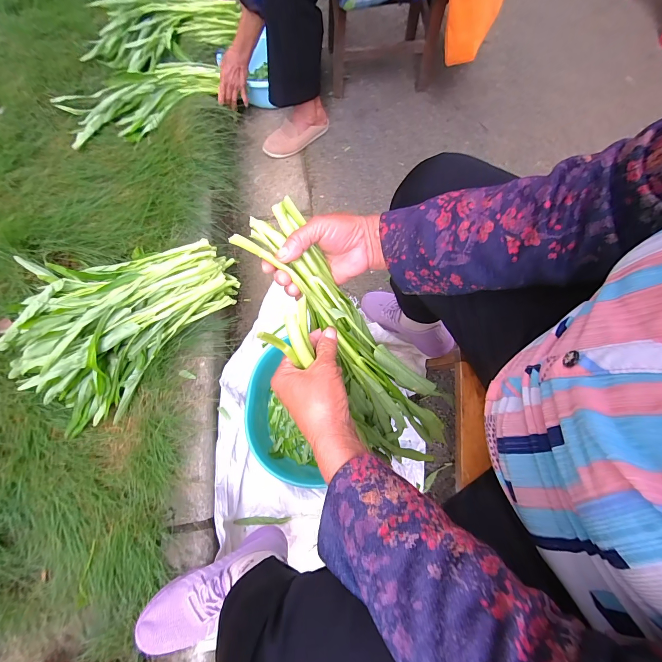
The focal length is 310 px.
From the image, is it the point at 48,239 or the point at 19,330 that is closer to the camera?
the point at 19,330

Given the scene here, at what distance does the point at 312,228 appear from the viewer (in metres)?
0.318

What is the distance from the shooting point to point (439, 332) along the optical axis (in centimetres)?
67.0

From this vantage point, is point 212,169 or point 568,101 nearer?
point 212,169

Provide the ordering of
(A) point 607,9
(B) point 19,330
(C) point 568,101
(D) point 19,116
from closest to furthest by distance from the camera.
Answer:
1. (B) point 19,330
2. (D) point 19,116
3. (C) point 568,101
4. (A) point 607,9

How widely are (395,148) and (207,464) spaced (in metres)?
1.038

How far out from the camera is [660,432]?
0.150m

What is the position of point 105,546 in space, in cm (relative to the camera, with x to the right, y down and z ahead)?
(-39.5, 37.7, 55.2)

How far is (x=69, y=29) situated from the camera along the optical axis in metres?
1.110

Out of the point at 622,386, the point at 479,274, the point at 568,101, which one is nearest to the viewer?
the point at 622,386

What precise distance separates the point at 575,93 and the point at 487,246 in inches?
50.91

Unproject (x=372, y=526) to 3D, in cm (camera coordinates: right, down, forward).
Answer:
(2.9, 13.6, 21.9)

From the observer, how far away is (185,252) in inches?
24.45

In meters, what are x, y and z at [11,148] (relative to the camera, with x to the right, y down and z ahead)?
(-0.929, -0.531, 0.917)

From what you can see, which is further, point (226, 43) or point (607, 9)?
point (607, 9)

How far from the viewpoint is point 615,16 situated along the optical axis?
1173 mm

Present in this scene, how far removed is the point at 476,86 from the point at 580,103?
0.354 m

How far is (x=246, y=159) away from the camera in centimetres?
102.6

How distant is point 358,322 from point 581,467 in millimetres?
240

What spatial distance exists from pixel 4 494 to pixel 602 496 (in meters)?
0.885

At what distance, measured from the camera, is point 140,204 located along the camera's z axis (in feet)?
2.640

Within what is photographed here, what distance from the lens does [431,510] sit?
0.236 m

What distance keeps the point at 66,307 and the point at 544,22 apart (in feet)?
6.064
